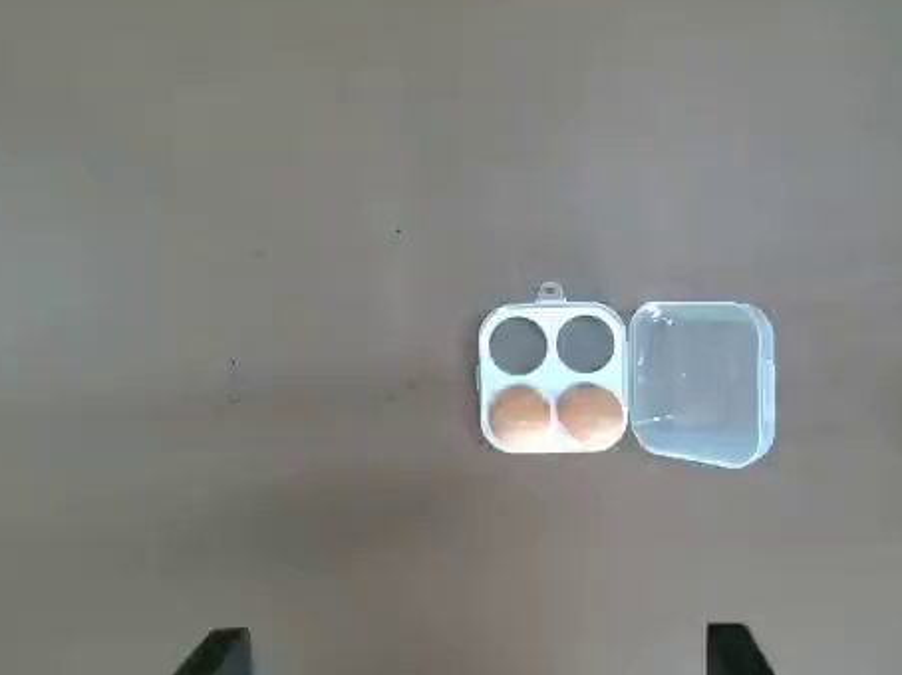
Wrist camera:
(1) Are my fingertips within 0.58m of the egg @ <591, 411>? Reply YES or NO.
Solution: YES
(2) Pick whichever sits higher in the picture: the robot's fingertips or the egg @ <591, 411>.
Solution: the egg @ <591, 411>
